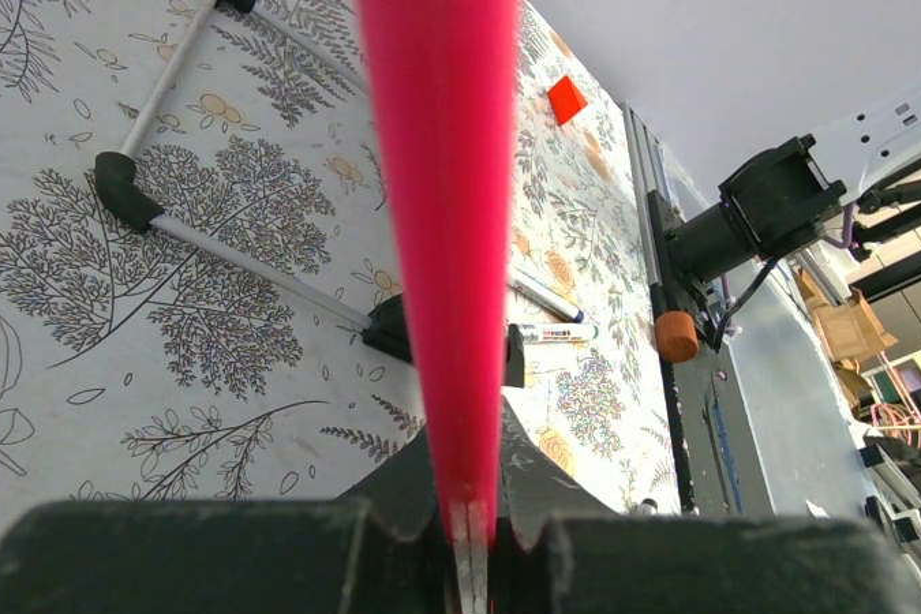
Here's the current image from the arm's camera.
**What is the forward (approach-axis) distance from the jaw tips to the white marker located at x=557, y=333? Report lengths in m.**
0.134

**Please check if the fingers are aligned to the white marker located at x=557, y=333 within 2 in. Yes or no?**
No.

